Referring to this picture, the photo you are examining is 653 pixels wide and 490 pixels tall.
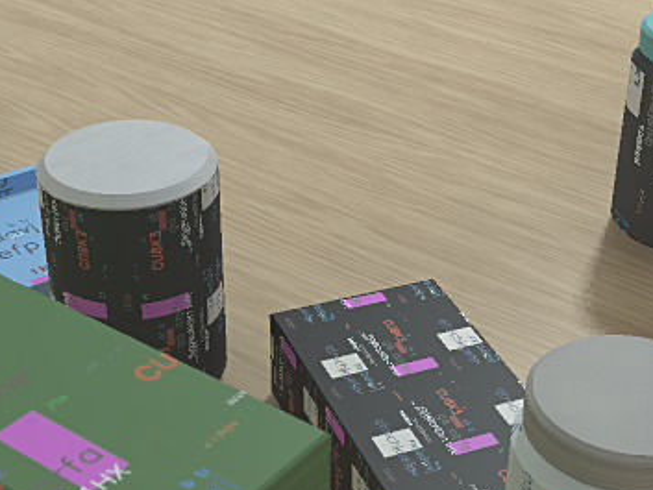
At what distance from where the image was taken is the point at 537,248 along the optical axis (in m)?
0.704

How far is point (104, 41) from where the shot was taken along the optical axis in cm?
93.6

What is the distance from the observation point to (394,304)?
1.910 ft

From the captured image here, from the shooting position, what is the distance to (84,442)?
10.96 inches

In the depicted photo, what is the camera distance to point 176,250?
543mm

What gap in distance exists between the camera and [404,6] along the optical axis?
99.6 cm

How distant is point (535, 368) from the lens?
41.1 centimetres
